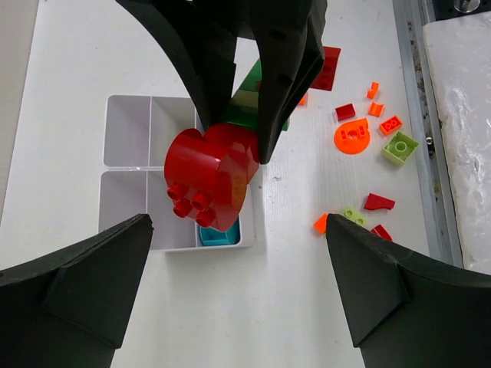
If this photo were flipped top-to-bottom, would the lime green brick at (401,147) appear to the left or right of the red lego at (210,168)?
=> right
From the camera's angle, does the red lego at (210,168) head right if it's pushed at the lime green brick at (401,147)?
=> yes
